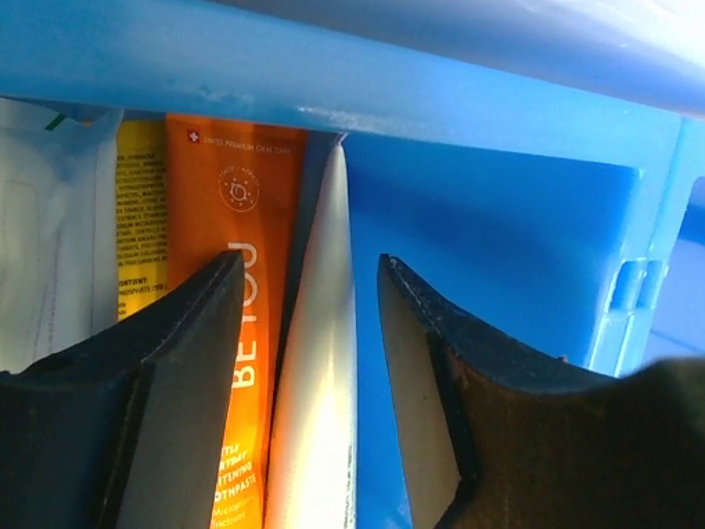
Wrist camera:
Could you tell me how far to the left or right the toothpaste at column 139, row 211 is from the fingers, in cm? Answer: Left 4.8 cm
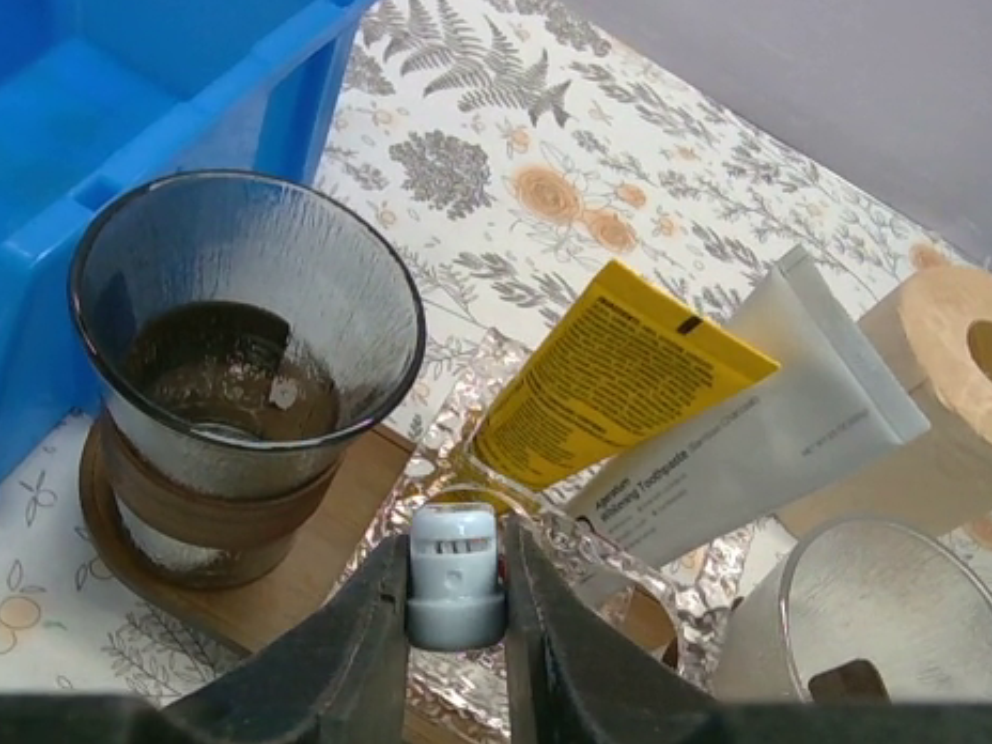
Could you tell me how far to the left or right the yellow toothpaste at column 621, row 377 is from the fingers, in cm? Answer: Right 3.8 cm
